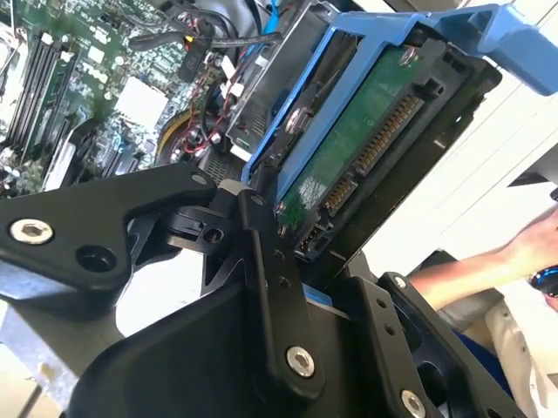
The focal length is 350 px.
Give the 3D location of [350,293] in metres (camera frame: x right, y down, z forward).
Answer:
(0.023, 0.027, 0.108)

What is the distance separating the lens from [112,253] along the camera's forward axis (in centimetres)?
7.0

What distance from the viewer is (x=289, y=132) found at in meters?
0.163

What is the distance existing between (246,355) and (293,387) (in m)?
0.013

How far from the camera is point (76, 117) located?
0.397m

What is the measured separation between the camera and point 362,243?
115 mm

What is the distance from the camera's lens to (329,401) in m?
0.071

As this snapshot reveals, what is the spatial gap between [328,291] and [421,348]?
0.034 meters

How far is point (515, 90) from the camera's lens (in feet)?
1.351

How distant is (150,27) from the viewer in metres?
0.353

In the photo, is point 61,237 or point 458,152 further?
point 458,152

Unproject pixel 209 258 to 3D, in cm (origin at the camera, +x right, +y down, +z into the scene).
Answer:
(-2.2, 1.7, 11.4)

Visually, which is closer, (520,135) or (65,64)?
(65,64)

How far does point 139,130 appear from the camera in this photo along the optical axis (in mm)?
406

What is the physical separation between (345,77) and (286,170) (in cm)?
4.3

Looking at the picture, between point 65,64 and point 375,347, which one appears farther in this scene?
point 65,64

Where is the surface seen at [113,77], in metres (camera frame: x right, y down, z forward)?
(-0.180, -0.142, 0.377)

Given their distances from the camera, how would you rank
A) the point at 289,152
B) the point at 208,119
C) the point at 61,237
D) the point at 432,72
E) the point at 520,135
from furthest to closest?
1. the point at 520,135
2. the point at 208,119
3. the point at 289,152
4. the point at 432,72
5. the point at 61,237

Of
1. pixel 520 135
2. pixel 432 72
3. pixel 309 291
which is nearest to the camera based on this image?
pixel 432 72

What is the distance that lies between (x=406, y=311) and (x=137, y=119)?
0.378 meters

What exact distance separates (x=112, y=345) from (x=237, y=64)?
31.2 cm

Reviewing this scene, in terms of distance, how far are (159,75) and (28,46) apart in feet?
0.441

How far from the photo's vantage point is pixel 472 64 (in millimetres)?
89
